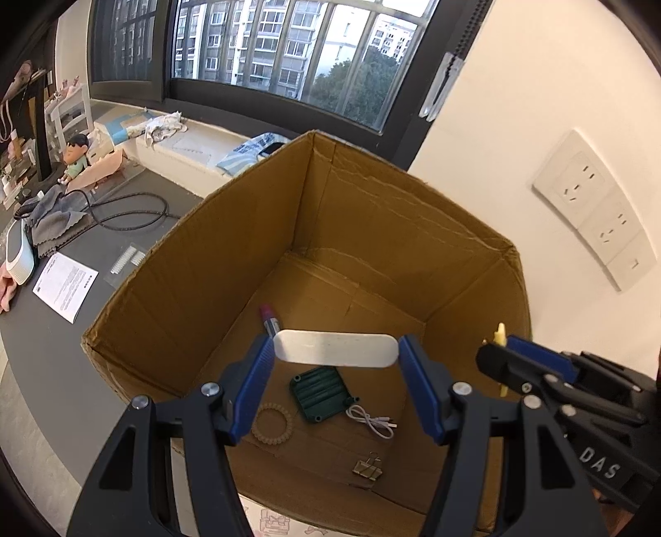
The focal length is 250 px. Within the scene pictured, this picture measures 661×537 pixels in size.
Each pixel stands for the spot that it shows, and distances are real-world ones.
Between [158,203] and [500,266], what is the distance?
563 millimetres

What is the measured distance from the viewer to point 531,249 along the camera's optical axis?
9.50 inches

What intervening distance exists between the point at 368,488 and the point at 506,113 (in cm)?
45.3

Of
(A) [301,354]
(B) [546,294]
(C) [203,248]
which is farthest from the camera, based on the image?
(B) [546,294]

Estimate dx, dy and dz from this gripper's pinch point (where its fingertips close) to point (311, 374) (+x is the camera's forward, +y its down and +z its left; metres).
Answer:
(0.165, 0.088, 0.024)

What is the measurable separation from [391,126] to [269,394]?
1.543 ft

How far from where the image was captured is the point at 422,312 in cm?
36.6

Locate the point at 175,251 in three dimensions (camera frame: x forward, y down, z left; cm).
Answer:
(15.4, -1.6, 11.0)

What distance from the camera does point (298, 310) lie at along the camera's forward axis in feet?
1.130

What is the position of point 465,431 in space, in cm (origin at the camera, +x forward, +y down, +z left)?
(5.3, 4.4, -3.7)

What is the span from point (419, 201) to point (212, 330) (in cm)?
27.4

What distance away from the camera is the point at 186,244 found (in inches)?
6.44

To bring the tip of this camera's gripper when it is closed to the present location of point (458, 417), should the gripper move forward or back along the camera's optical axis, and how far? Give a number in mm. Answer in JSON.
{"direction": "back", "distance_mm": 66}

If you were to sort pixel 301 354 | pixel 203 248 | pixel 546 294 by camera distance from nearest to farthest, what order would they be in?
pixel 301 354, pixel 203 248, pixel 546 294

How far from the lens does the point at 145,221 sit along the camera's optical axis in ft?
1.204

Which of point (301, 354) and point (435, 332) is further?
point (435, 332)

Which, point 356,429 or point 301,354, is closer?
point 301,354

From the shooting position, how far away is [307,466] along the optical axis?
9.41 inches

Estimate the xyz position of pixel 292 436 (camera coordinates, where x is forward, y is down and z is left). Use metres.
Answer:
(0.258, 0.195, 0.047)

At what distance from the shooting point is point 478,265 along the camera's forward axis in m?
0.274

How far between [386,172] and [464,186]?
91 mm

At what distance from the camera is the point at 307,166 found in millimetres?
292

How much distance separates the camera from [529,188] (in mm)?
205

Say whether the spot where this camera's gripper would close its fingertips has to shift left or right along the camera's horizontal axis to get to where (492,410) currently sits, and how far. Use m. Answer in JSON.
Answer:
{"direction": "right", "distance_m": 0.054}

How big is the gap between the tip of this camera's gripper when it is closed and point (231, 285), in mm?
174

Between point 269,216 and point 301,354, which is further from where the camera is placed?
point 269,216

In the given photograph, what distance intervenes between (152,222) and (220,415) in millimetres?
440
